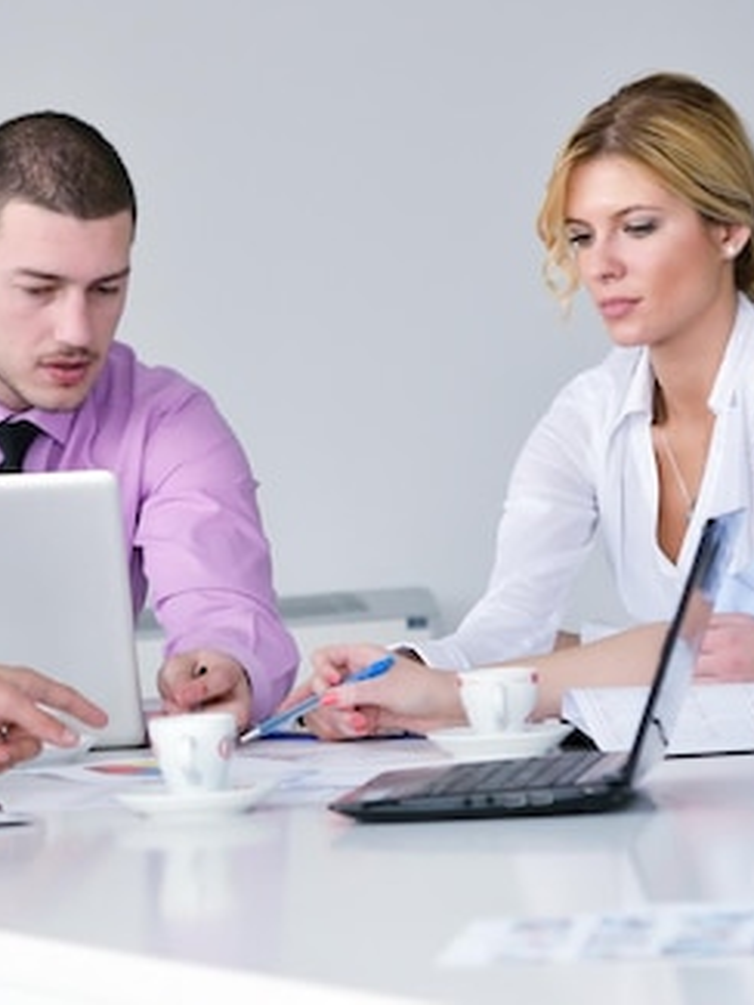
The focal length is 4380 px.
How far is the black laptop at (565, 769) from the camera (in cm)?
303.7
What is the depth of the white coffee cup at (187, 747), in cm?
311.1
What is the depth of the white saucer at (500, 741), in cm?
330.5
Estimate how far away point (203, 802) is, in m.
3.09
